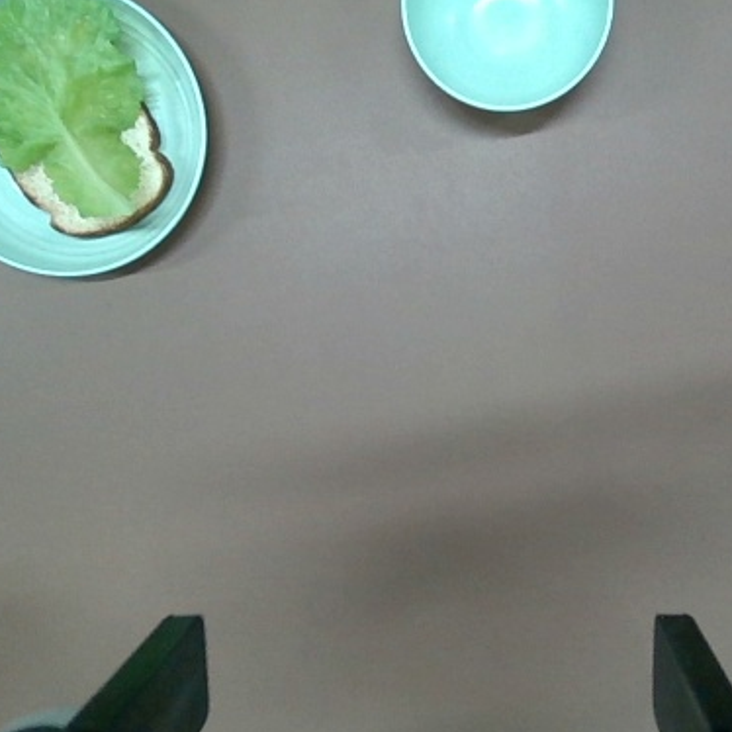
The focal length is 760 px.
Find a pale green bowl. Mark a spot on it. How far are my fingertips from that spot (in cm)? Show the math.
Where the fingertips would meet: pixel (432, 631), depth ≈ 16.4 cm
Pale green bowl: pixel (505, 2), depth ≈ 52.0 cm
Forward = object depth - fingertip depth = 52.0 - 16.4 = 35.6 cm
Right of the fingertips ≈ 2.8 cm
Down from the fingertips ≈ -29.8 cm
Total distance = √(forward² + right² + down²) = √(35.6² + 2.8² + (-29.8)²) = 46.5 cm
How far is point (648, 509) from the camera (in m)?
0.57
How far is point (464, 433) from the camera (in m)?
0.56
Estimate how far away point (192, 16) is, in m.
0.53
